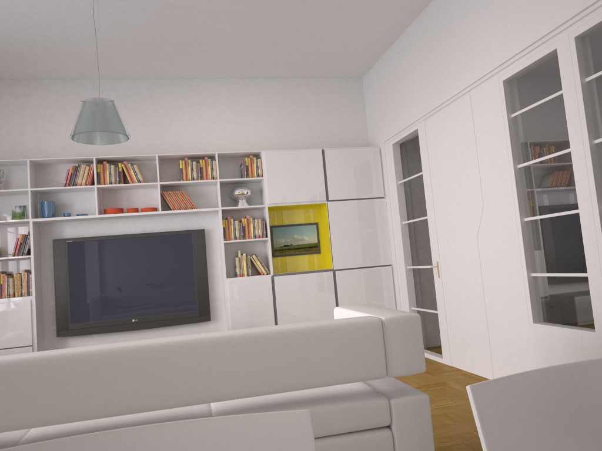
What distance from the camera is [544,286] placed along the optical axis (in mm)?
3743

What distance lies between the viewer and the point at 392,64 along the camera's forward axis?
5.98 metres

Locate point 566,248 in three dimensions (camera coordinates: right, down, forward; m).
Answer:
(1.78, 0.23, 3.50)

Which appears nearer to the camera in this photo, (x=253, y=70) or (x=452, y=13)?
(x=452, y=13)

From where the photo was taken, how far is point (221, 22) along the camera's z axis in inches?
198

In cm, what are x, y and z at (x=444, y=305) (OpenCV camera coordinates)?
(140, 89, 512)

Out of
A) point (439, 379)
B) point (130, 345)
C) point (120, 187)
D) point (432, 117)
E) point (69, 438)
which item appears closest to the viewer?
point (69, 438)

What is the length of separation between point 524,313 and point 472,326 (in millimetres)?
775

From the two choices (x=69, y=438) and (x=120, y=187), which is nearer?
(x=69, y=438)

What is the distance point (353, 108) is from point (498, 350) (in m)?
3.74

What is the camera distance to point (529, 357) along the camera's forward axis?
3.89m

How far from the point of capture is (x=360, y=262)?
626 cm

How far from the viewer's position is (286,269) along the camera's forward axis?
6.36 metres

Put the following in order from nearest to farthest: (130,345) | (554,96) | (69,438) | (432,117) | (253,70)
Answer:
(69,438)
(130,345)
(554,96)
(432,117)
(253,70)

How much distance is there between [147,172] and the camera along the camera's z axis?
6133mm

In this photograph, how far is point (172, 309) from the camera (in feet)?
19.5

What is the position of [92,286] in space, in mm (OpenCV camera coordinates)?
(-2317, 804, 5795)

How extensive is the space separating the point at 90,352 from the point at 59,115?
4.84m

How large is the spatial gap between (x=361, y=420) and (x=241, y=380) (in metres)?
0.54

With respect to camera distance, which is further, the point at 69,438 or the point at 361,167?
the point at 361,167

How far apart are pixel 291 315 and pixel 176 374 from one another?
4.01m

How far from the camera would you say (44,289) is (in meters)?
5.76

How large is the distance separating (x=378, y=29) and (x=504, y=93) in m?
1.97
